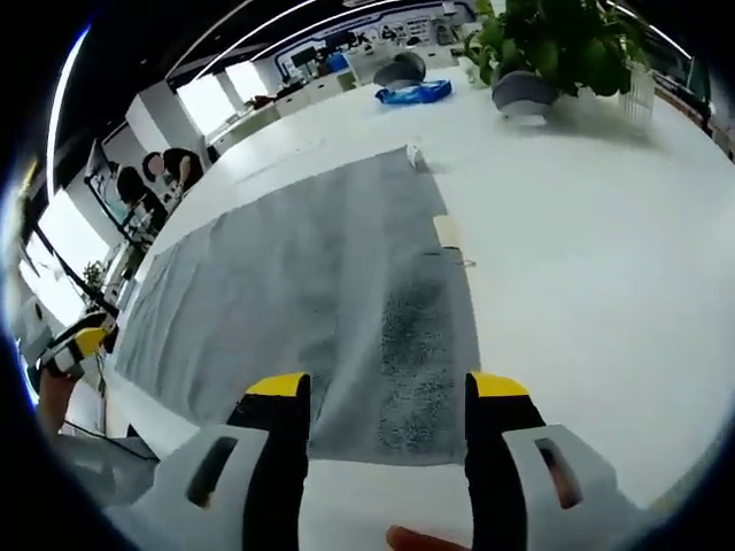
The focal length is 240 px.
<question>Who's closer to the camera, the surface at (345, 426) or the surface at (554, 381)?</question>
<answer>The surface at (554, 381)</answer>
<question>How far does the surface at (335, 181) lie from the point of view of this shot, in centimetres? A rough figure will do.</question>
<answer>30 centimeters</answer>
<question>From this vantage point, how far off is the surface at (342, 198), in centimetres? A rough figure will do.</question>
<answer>27 centimeters</answer>
